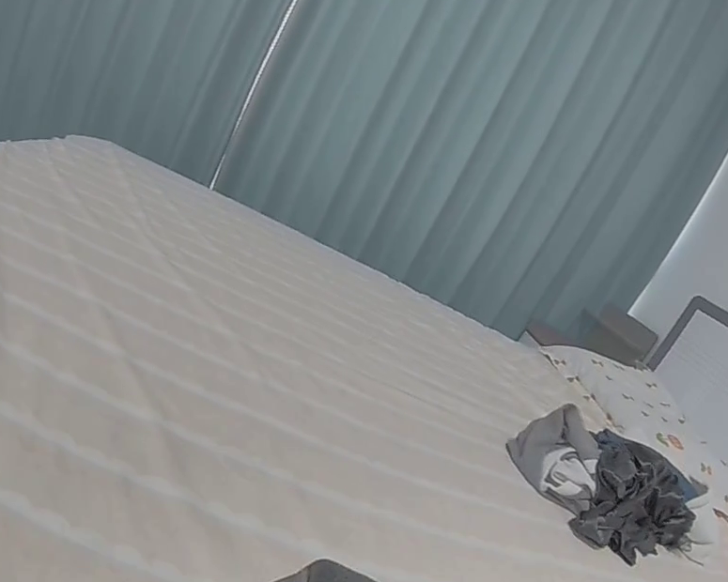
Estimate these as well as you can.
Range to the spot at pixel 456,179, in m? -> 1.72 meters
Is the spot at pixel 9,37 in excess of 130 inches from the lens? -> no
